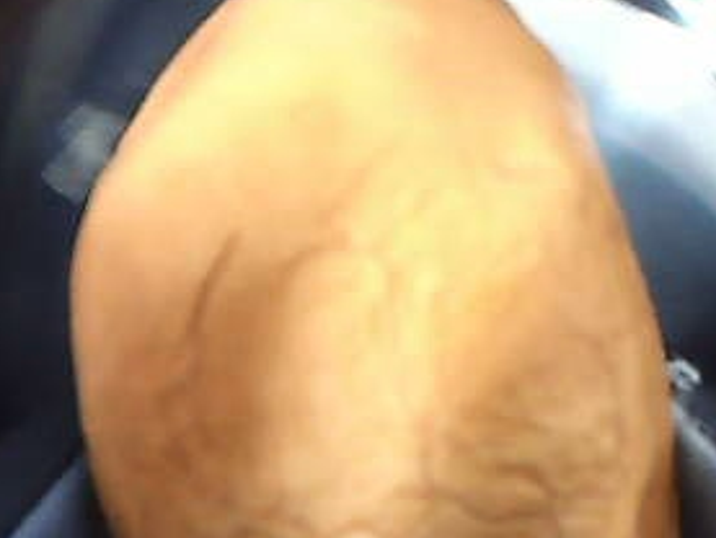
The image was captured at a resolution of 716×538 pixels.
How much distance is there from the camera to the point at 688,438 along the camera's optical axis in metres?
0.113

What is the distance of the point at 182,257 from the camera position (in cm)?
9.2

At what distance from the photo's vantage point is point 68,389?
0.201 meters

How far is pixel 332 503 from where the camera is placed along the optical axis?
0.088 meters

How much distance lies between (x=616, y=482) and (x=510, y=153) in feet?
0.092

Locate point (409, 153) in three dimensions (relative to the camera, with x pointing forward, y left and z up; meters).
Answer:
(0.092, -0.004, 0.009)

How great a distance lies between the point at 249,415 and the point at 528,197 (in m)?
0.028

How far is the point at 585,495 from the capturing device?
9.3 cm

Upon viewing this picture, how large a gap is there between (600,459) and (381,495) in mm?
19

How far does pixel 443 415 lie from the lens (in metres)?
0.088

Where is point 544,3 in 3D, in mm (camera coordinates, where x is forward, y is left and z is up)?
(210, -34, 49)

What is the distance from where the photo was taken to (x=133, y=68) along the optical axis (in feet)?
0.631

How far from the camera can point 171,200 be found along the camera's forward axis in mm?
92

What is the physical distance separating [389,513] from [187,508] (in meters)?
0.017

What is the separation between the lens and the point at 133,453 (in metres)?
0.097

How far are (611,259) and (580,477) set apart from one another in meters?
0.019

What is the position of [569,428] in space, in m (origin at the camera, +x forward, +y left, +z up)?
(0.092, -0.017, -0.012)
